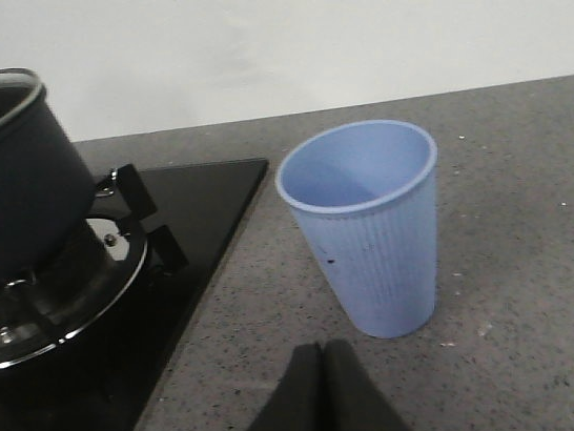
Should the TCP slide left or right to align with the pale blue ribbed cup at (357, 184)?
right

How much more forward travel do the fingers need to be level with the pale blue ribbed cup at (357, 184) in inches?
7.9

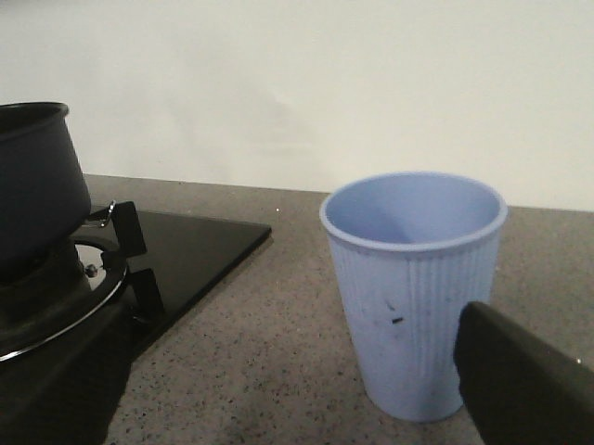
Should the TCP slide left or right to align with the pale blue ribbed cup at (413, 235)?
right

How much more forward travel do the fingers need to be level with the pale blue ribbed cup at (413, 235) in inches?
5.2

